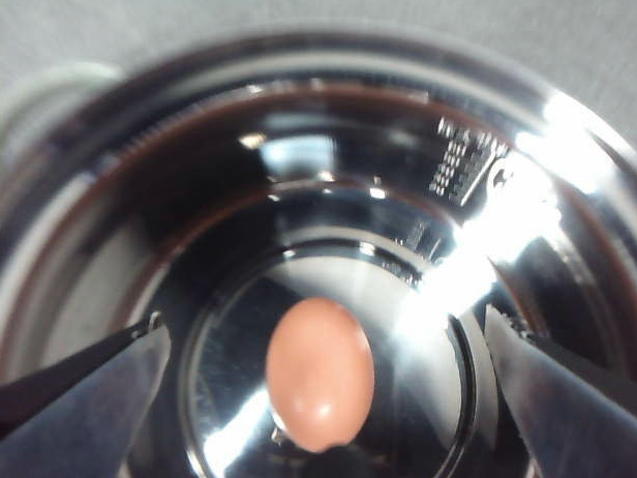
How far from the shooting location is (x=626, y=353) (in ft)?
0.495

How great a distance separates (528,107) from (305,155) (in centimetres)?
9.1

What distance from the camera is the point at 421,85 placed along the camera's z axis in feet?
0.556

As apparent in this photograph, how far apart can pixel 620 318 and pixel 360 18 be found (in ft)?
0.951

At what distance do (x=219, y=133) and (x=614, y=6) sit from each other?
0.348m

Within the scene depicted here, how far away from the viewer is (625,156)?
143 mm

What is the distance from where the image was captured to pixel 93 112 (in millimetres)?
159

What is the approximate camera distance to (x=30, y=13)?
1.181 ft

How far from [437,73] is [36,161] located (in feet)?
0.454

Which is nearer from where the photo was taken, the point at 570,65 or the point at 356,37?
the point at 356,37

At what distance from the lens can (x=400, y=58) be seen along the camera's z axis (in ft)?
0.554

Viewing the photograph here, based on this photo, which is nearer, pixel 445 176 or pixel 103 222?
pixel 103 222

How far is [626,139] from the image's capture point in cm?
30.7

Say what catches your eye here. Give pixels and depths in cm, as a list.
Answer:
- egg (321, 374): 16.9 cm

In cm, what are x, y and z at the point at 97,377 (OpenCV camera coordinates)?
(-4.5, 2.8, 9.6)

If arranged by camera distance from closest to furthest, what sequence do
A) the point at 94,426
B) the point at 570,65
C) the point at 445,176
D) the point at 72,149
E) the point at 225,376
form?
the point at 94,426
the point at 72,149
the point at 445,176
the point at 225,376
the point at 570,65

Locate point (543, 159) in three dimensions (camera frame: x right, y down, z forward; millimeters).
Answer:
(77, -27, 157)

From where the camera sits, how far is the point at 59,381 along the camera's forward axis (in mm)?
91
